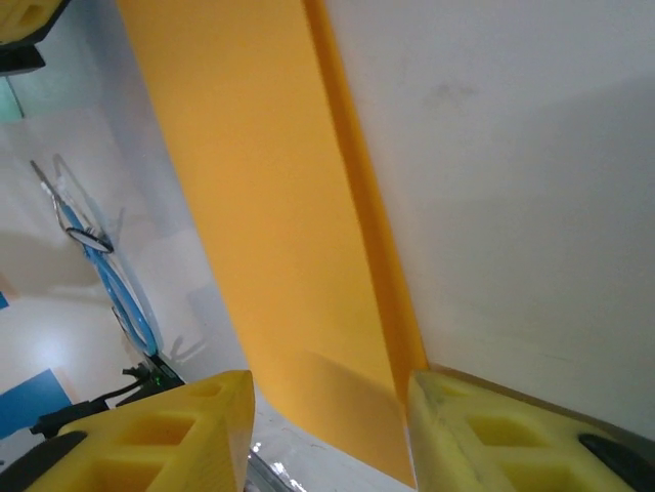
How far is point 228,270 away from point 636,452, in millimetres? 138mm
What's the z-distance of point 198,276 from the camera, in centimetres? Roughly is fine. 22cm
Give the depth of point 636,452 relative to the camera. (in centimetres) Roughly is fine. 6cm
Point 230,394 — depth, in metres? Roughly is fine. 0.08m
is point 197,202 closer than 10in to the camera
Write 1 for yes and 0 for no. 1
